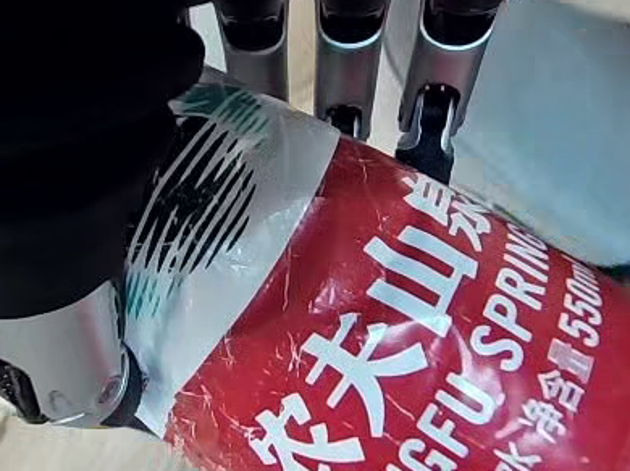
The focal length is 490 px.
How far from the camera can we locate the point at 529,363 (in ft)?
0.261

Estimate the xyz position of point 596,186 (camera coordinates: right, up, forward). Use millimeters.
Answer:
(296, 53, 547)

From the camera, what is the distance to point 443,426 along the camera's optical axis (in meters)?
0.077

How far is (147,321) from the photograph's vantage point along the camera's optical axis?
0.081 meters

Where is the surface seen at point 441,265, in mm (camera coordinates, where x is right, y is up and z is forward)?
(21, -5, 84)

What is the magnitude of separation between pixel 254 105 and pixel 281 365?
50mm

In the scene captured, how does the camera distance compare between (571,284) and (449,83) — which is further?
(449,83)

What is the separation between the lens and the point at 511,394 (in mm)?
78

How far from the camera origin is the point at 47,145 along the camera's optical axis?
4.5cm

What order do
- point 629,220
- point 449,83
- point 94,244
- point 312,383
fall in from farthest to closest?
point 629,220 → point 449,83 → point 312,383 → point 94,244

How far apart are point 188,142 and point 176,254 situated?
0.068 feet

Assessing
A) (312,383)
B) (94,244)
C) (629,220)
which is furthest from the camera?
(629,220)

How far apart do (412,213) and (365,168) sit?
0.039 ft

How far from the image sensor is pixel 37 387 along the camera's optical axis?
0.066 metres

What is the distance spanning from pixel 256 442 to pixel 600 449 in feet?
0.169

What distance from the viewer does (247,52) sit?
0.106 meters

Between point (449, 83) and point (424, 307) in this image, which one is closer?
point (424, 307)

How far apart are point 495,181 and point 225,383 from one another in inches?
17.37

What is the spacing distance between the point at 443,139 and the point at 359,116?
0.079 feet

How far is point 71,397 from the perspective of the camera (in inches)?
2.76

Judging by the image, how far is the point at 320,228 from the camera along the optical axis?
0.272ft

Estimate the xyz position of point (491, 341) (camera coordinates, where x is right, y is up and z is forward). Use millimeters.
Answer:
(28, -16, 80)

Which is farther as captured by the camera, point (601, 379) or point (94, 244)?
point (601, 379)
